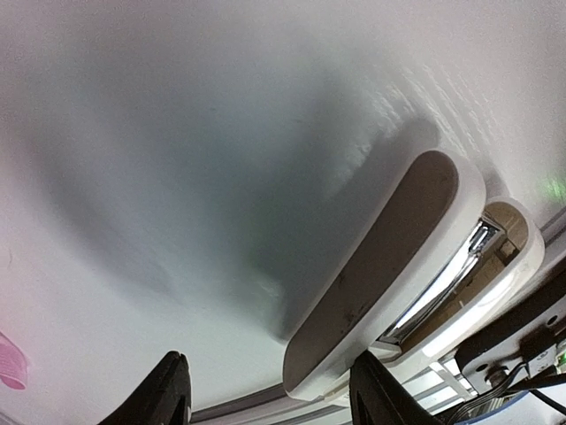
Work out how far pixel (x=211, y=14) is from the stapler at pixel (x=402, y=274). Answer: 81 millimeters
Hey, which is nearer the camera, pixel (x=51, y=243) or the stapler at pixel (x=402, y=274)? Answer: the stapler at pixel (x=402, y=274)
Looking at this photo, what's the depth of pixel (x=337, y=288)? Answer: 99 millimeters
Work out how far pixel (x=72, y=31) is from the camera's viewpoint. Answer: 66 millimeters
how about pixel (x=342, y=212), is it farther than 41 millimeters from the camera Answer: yes
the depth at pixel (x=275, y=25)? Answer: 68 millimeters
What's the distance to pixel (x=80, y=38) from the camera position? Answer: 67 millimeters
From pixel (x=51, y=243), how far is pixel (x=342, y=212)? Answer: 118 millimeters
